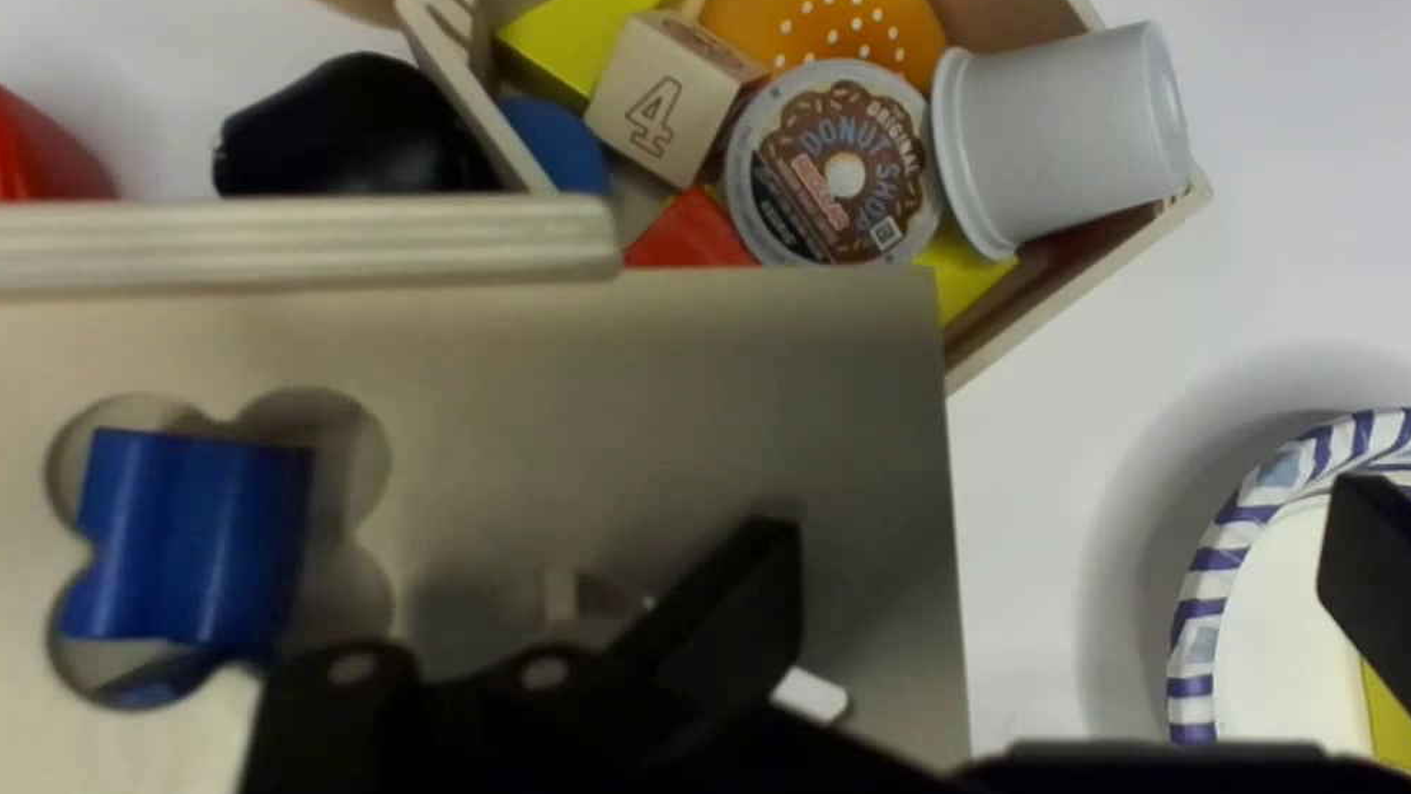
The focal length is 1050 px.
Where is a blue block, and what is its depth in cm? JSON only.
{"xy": [192, 500], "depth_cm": 12.6}
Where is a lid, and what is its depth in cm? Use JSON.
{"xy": [834, 192], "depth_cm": 22.9}
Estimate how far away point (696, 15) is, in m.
0.272
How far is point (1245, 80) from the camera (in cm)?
32.6
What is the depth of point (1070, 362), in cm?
30.6
